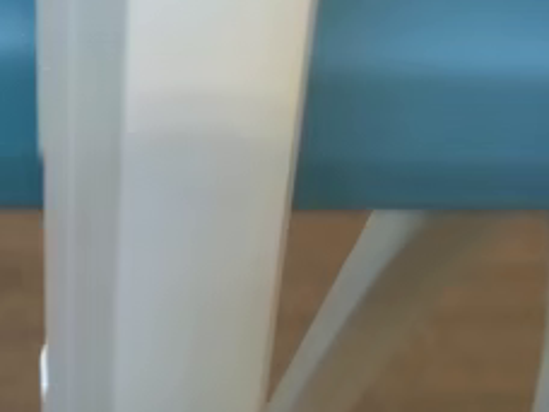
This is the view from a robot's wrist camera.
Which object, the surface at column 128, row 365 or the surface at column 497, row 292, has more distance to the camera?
Checking the surface at column 128, row 365 against the surface at column 497, row 292, the farther from the camera turns out to be the surface at column 497, row 292.
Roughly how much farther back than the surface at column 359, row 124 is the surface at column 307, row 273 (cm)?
Along the depth axis, the surface at column 307, row 273 lies beyond the surface at column 359, row 124 by 33.7 cm.
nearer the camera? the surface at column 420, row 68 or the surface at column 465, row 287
Between the surface at column 420, row 68 and the surface at column 465, row 287, the one that comes first in depth is the surface at column 420, row 68.
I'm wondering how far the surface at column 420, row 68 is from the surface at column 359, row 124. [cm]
The straight-line distance between the surface at column 359, row 124 and the surface at column 420, row 68 is 0.9 cm.
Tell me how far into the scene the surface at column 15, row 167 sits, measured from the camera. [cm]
The camera is separated from the surface at column 15, row 167 by 9.6 cm.
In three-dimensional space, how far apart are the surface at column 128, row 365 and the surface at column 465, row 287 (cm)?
The direct distance between the surface at column 128, row 365 and the surface at column 465, row 287 works out to 38.2 cm.
